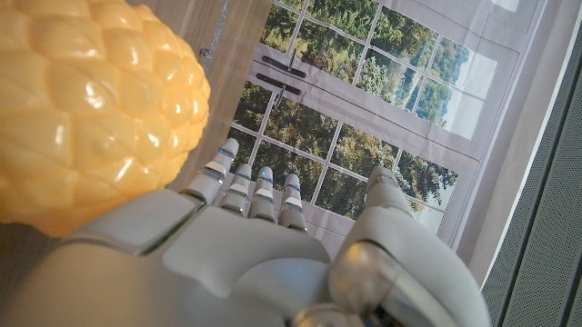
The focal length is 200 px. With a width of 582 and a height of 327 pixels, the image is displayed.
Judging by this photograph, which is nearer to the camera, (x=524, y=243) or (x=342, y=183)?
(x=342, y=183)

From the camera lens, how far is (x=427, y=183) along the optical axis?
23.81 inches

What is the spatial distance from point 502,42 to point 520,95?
0.527ft

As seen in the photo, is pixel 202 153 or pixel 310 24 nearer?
pixel 202 153

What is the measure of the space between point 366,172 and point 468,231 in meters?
0.378

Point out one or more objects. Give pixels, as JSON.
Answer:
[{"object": "pineapple", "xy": [86, 109]}]

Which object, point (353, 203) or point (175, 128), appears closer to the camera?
point (175, 128)

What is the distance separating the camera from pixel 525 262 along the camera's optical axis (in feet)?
3.396

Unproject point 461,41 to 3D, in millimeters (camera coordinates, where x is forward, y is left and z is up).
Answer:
(596, -492, 353)

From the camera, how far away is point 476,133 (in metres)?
0.609

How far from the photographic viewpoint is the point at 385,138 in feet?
1.920

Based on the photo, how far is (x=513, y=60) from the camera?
610mm

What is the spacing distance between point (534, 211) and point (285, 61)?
57.46 inches

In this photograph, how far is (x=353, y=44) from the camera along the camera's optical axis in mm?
566

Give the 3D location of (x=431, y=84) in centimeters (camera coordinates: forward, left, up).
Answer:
(59.3, -40.1, 23.3)

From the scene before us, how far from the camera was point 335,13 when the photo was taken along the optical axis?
56.0 cm

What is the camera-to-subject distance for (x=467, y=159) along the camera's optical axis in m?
0.610

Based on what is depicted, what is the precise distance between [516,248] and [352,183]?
1184 millimetres
